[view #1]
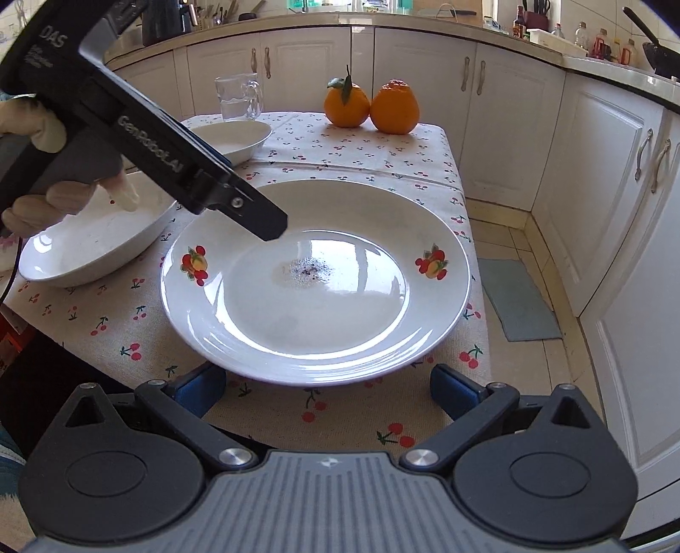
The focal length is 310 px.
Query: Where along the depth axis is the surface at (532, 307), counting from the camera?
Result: ~35.9 inches
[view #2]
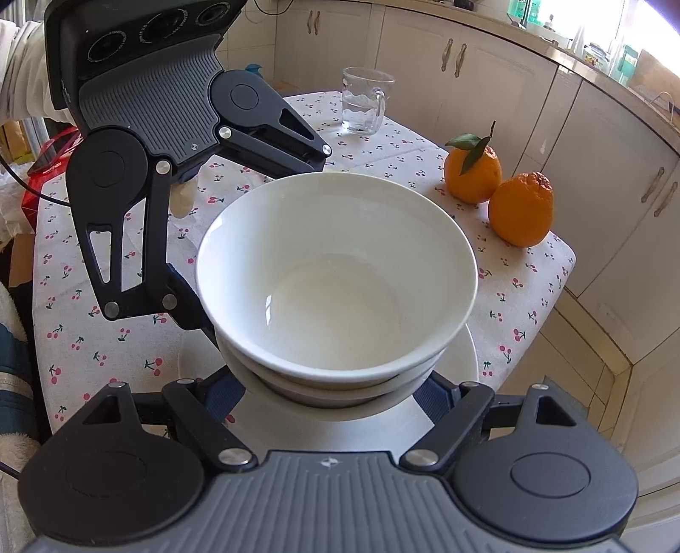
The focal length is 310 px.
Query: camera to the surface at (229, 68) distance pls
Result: ~58.0 inches
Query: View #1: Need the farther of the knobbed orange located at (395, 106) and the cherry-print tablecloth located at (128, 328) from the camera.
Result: the knobbed orange
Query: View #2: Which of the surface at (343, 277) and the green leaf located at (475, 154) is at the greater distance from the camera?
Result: the green leaf located at (475, 154)
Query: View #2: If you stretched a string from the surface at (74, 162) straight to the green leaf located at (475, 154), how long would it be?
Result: ~14.4 inches
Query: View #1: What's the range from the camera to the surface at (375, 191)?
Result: ~9.2 inches
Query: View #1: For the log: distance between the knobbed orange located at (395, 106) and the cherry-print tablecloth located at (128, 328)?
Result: ~18.2 inches
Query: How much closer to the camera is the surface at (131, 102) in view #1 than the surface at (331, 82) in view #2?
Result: 51.1 inches
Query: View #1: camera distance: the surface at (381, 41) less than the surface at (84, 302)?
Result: nope
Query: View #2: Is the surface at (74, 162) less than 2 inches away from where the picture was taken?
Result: nope
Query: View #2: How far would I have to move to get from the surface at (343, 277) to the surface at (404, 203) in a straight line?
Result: ~1.8 inches
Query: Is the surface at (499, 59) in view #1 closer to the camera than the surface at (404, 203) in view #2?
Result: nope
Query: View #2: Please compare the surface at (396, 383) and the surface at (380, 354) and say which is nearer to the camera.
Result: the surface at (396, 383)
